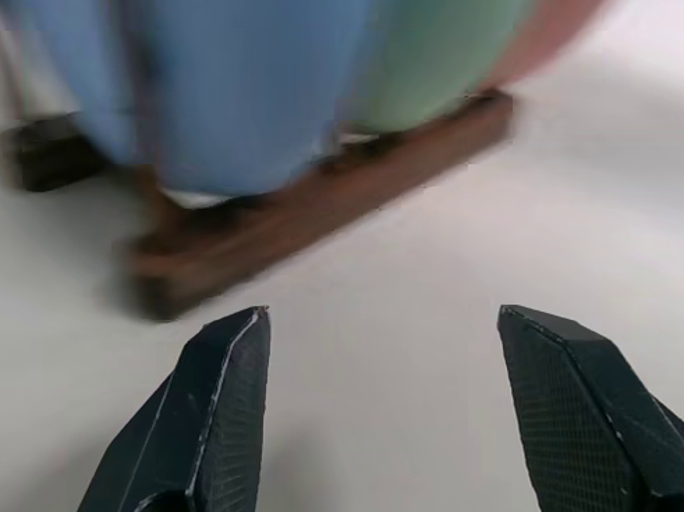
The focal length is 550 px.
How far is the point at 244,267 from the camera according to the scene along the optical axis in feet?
0.598

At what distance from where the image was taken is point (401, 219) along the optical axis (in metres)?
0.227

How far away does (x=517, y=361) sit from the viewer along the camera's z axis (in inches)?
3.81

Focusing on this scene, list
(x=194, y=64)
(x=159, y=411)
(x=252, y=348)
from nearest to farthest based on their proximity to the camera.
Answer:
(x=159, y=411) < (x=252, y=348) < (x=194, y=64)

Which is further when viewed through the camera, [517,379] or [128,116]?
[128,116]

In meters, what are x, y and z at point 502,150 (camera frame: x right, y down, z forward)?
(0.081, -0.053, 0.280)

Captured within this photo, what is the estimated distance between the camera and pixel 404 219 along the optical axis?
0.228 m

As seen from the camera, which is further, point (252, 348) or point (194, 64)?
point (194, 64)

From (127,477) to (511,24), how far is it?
0.577 feet

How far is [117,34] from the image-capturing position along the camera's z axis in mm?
129

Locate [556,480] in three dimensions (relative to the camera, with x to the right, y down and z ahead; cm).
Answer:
(3.1, 3.3, 7.8)

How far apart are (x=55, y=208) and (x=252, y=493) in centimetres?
17.1

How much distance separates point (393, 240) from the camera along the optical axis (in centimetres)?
21.6

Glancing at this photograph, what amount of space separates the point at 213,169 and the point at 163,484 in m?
0.113

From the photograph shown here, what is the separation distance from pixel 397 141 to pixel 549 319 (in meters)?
0.154

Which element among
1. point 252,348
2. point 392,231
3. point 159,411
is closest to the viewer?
point 159,411

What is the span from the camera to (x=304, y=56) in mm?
125

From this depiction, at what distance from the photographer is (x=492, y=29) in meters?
0.177

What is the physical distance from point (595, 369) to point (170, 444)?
0.055 meters

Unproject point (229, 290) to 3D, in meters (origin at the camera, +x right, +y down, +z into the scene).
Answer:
(-0.037, 0.011, 0.181)

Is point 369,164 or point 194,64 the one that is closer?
point 194,64

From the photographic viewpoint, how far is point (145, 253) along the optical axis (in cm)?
16.4

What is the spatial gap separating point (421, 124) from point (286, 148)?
0.109m
